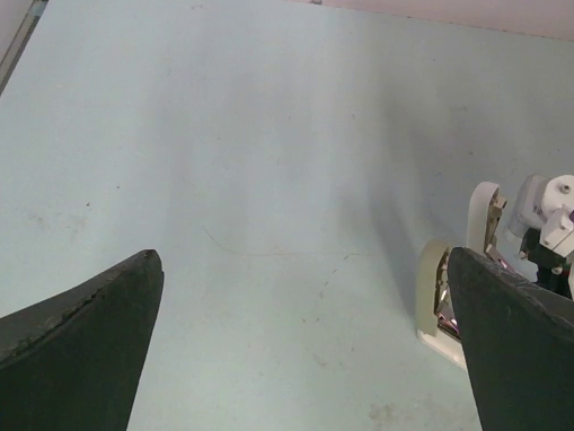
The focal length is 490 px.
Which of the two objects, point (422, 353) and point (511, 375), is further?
point (422, 353)

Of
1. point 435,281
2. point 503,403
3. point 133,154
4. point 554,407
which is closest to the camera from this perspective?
point 554,407

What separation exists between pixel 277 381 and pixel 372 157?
262 millimetres

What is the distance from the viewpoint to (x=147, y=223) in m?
0.460

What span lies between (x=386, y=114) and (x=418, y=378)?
304 millimetres

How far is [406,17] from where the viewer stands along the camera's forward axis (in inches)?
26.83

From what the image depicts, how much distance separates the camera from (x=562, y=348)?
0.263 ft

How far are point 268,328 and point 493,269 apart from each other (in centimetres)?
32.1

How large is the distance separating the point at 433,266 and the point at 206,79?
35.5 cm

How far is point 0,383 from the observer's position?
0.243 ft

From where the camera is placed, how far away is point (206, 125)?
53.1 centimetres

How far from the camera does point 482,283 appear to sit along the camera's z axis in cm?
11.8

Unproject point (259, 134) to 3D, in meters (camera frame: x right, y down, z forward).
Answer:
(-0.029, -0.089, 0.533)

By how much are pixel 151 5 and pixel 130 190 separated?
0.290 metres

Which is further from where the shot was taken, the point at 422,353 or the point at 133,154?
the point at 133,154

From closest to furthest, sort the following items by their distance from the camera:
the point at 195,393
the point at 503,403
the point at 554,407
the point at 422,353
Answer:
the point at 554,407, the point at 503,403, the point at 195,393, the point at 422,353

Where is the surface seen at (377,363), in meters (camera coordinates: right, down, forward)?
(0.077, 0.126, 0.413)

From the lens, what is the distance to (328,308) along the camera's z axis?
0.435 m

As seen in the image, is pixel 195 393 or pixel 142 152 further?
pixel 142 152

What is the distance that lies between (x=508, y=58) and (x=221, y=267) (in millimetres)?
503

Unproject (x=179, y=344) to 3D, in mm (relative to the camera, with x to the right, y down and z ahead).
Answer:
(-87, 105, 405)

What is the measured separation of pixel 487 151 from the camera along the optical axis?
0.558 metres

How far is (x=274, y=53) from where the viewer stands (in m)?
0.606
